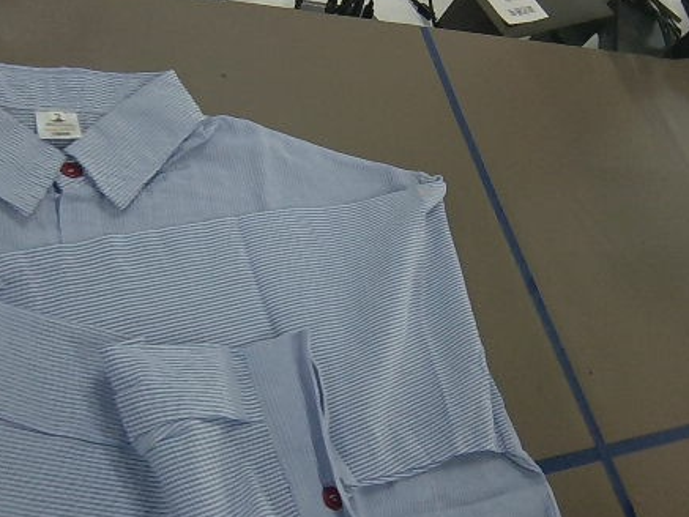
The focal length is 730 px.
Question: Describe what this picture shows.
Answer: A blue and white striped collared shirt with red buttons lies with its sleeves folded across it on a brown surface marked with blue lines.

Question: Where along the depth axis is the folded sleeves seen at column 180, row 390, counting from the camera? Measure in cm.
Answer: ~38.6 centimetres.

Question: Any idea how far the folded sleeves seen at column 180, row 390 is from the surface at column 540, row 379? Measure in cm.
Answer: ~27.5 centimetres.

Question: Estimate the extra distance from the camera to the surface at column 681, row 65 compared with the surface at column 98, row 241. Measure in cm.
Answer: ~45.3 centimetres.

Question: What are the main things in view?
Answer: Striped shirt, brown surface, blue lines, dark clutter

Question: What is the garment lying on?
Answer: A brown surface

